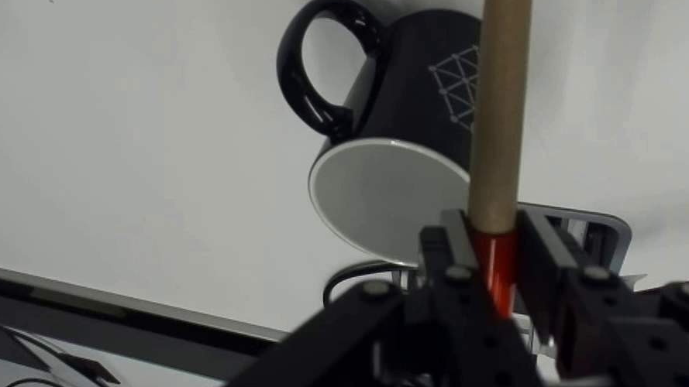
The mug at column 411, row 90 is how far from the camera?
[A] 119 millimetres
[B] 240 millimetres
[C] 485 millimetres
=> [B]
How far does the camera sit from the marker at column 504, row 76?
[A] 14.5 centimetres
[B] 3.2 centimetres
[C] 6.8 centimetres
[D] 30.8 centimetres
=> [A]
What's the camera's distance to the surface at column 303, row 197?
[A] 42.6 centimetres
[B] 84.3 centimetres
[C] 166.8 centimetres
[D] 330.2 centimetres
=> [A]
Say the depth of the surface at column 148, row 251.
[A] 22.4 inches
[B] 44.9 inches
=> [A]
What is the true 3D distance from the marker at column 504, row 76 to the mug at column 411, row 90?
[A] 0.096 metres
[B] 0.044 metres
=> [A]
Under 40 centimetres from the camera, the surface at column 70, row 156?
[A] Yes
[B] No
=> [B]
